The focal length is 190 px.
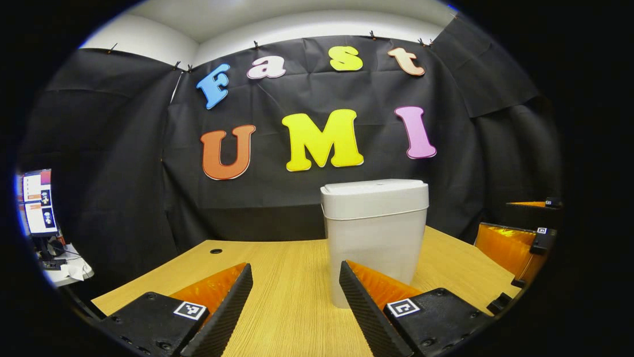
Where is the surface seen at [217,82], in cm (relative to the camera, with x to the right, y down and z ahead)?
(-54.3, -63.6, 79.8)

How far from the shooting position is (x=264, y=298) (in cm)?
32.0

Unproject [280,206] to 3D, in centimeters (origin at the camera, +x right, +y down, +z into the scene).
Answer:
(-15.1, 13.2, 73.8)

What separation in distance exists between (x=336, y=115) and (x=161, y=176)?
94.3cm

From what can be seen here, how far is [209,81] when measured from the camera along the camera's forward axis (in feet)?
2.606

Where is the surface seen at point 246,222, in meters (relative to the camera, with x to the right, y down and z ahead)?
(-0.307, 0.216, 0.739)

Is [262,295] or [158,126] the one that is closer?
[262,295]

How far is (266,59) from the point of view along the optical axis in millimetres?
834

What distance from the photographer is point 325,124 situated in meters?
0.800

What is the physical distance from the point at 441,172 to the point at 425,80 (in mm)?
593

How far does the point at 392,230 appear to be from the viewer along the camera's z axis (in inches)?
10.28

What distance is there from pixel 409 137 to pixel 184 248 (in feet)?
4.264

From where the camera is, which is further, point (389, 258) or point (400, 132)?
point (400, 132)

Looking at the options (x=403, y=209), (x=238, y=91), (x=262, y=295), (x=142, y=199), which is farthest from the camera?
(x=238, y=91)

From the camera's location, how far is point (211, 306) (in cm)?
6.4

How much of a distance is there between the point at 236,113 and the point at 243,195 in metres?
0.470

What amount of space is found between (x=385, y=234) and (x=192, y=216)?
870 mm

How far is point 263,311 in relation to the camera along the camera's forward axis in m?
0.271

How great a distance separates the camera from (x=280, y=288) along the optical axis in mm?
366

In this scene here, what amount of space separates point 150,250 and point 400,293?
3.282 feet

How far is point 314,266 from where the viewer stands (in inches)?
18.93

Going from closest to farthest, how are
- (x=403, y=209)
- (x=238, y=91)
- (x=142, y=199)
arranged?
(x=403, y=209) < (x=142, y=199) < (x=238, y=91)

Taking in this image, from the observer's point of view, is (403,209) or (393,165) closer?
(403,209)
